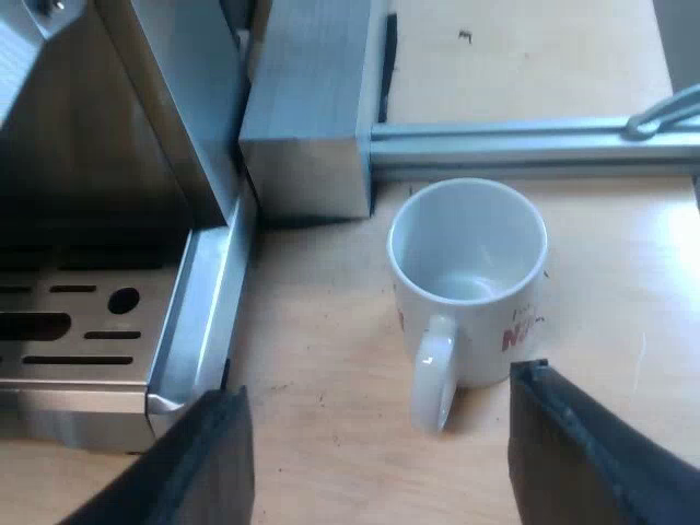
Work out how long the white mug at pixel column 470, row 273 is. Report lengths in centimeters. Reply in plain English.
Taking its longest dimension, the white mug at pixel column 470, row 273 measures about 12.1 cm.
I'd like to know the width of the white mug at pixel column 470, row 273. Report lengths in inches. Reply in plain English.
For the white mug at pixel column 470, row 273, the width is 2.9 in.
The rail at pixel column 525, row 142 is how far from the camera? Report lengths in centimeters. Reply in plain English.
The depth of the rail at pixel column 525, row 142 is 45.9 cm.
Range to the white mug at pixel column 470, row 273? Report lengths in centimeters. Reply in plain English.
From where the picture was taken, the white mug at pixel column 470, row 273 is about 40.6 cm away.
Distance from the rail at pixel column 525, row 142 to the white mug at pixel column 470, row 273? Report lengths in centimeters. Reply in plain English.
The straight-line distance between the white mug at pixel column 470, row 273 and the rail at pixel column 525, row 142 is 11.4 cm.
